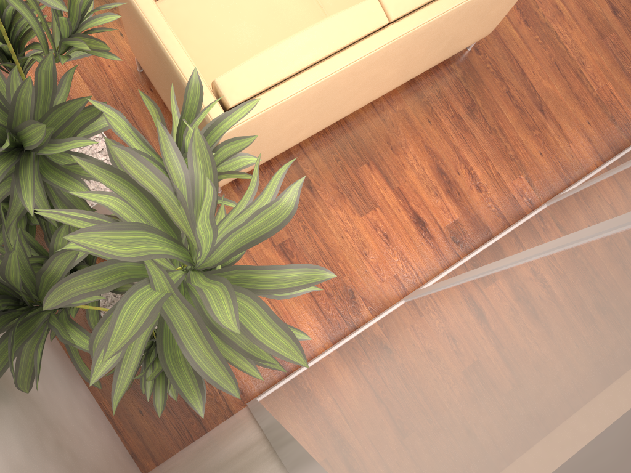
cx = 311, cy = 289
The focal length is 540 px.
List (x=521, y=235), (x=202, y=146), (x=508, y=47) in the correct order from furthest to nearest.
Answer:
(x=508, y=47) > (x=521, y=235) > (x=202, y=146)

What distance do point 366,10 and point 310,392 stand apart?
1.58 m

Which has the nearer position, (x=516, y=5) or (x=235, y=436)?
(x=235, y=436)

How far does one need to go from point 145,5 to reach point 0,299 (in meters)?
1.36

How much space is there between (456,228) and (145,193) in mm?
2381

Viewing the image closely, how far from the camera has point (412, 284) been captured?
9.90 ft

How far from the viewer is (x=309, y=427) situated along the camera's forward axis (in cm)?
134

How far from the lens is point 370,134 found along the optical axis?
3096 mm

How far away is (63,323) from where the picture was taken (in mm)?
1646

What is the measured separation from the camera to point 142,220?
4.06 ft

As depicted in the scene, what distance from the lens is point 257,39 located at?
2.61 metres

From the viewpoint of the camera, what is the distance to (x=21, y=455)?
1.54 meters

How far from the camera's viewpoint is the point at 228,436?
2122 mm

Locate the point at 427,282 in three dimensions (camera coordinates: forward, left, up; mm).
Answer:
(2995, -638, 38)

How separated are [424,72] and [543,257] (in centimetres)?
201

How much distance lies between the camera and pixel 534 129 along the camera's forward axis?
10.7ft

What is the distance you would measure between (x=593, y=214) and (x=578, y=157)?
5.79ft

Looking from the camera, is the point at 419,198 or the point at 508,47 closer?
the point at 419,198

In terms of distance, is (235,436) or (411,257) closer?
(235,436)

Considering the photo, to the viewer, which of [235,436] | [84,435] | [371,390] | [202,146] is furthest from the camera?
[84,435]

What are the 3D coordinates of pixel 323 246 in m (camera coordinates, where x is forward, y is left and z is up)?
(2.96, -0.06, 0.23)

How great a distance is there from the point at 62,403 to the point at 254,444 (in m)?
0.99

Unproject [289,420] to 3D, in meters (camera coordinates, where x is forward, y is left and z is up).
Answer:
(1.59, 0.07, -0.39)
